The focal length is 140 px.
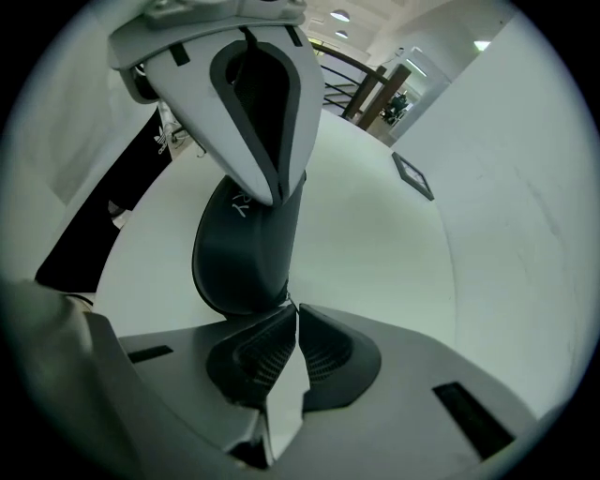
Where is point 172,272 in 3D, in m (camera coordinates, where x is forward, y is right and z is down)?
(0.097, -0.110, 0.031)

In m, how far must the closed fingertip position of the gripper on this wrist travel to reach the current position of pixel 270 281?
0.04

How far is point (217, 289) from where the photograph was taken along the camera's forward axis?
75 millimetres

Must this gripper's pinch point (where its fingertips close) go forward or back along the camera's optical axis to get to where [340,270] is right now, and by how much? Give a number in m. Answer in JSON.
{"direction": "forward", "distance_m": 0.046}

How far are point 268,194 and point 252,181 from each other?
0.01m

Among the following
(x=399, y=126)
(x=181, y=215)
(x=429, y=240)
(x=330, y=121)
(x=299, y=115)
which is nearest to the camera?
(x=299, y=115)

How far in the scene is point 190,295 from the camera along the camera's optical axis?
0.318ft

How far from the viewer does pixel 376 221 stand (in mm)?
202

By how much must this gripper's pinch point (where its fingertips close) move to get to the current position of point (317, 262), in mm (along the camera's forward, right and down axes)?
(41, 25, -25)

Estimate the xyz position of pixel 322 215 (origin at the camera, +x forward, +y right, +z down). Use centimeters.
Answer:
(17.3, 2.9, -2.6)

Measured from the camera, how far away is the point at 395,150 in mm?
603

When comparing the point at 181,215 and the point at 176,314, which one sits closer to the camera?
the point at 176,314

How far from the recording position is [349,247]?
0.17 meters

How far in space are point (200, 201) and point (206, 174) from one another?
0.04 m

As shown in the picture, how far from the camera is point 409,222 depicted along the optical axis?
236mm

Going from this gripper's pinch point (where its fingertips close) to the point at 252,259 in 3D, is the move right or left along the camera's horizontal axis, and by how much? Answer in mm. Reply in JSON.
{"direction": "left", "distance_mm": 19}

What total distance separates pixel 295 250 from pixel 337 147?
0.758 feet

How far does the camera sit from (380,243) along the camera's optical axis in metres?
0.19

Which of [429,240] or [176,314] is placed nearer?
[176,314]

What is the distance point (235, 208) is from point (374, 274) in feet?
0.56

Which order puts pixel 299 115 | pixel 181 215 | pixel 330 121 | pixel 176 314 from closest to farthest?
pixel 299 115 < pixel 176 314 < pixel 181 215 < pixel 330 121

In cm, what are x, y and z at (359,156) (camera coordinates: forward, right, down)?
(26.5, 12.6, -17.0)

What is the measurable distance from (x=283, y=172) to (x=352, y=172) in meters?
0.20

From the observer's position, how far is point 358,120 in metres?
1.42

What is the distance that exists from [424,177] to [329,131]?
35.7cm

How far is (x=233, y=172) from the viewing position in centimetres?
6.1
